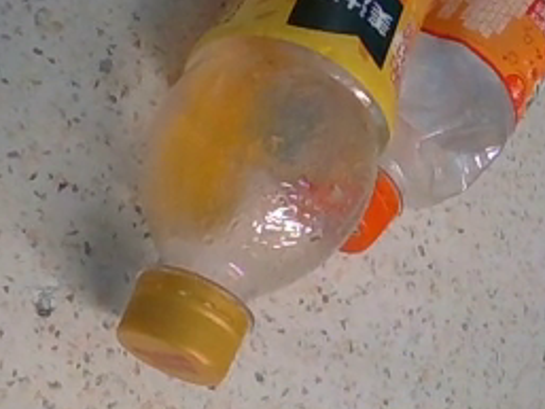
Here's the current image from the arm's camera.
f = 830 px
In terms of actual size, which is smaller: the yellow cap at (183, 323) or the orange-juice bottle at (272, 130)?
the yellow cap
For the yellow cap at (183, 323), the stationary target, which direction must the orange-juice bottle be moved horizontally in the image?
left
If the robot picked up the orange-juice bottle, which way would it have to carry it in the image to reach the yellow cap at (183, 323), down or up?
down
